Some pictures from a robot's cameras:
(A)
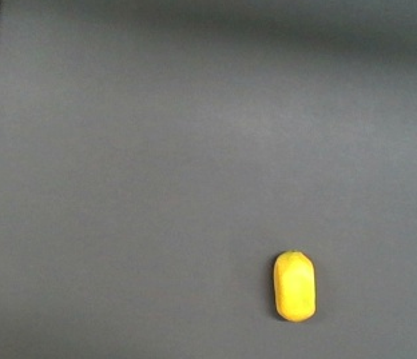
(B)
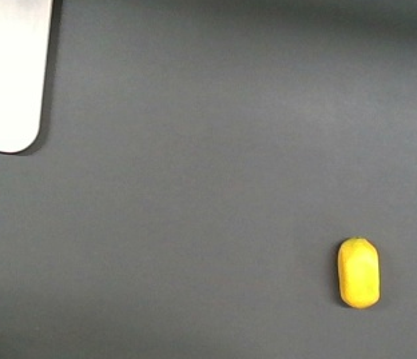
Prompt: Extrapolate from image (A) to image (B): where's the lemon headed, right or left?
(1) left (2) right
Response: (2)

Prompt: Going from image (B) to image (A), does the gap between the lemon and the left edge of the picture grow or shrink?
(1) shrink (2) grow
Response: (1)

